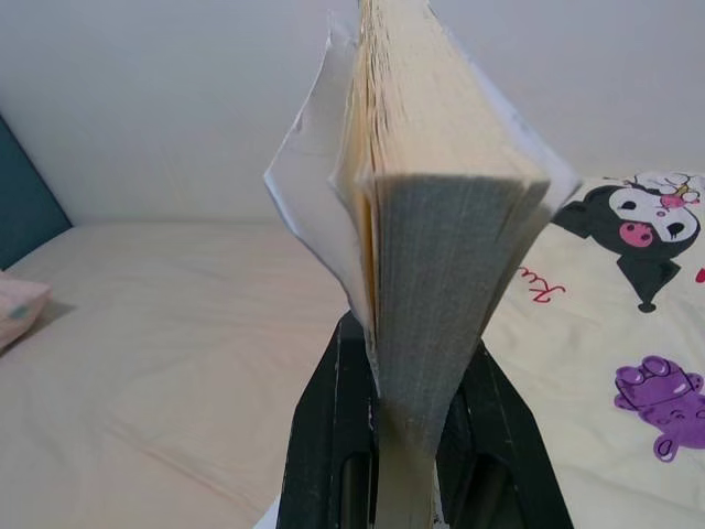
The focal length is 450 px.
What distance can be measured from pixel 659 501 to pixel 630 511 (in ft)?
0.11

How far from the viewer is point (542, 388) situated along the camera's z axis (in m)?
0.47

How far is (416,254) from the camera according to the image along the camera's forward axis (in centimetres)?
6.1

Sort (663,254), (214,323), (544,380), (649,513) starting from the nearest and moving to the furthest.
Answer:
(649,513) < (544,380) < (663,254) < (214,323)

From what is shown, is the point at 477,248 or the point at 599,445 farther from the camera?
the point at 599,445

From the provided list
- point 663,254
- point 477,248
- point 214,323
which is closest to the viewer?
point 477,248

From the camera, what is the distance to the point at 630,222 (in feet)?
2.00

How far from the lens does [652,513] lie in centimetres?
32.5

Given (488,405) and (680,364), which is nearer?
(488,405)

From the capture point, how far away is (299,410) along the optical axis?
2.65 inches

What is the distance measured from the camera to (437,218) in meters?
0.06

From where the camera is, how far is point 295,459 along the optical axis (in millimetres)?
62

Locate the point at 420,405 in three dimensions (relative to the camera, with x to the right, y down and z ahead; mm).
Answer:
(11, 23, 70)

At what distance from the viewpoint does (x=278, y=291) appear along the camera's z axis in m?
0.83

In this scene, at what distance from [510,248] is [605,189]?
708mm

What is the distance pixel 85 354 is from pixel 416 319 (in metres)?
0.93

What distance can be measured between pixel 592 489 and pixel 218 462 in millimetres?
423

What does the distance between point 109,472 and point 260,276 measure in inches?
16.16

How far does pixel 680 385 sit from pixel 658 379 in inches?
0.70

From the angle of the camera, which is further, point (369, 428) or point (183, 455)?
point (183, 455)

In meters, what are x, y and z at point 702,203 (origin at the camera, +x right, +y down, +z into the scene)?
(0.471, -0.072, 0.596)

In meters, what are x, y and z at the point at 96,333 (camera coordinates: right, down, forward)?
(-0.498, 0.149, 0.862)

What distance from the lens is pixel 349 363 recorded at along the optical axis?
0.240ft
